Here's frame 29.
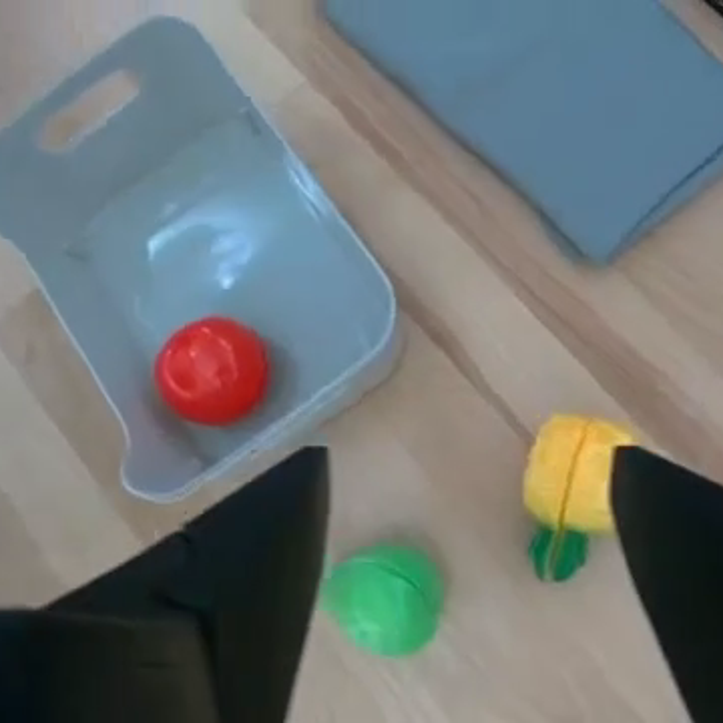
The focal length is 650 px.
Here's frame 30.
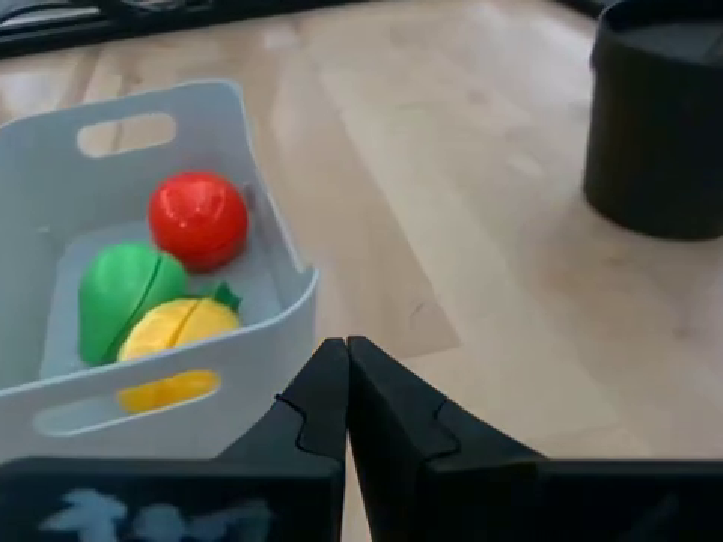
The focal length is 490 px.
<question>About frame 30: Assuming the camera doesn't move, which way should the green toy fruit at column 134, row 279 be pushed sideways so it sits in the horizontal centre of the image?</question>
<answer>right</answer>
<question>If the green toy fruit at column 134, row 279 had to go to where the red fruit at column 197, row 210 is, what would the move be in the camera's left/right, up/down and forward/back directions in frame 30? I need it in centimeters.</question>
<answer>right 2.0 cm, up 3.4 cm, forward 3.5 cm</answer>
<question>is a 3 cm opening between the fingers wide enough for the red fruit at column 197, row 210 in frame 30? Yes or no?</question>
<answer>no</answer>
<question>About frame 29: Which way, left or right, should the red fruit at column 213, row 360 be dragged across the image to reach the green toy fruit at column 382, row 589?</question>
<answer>right</answer>
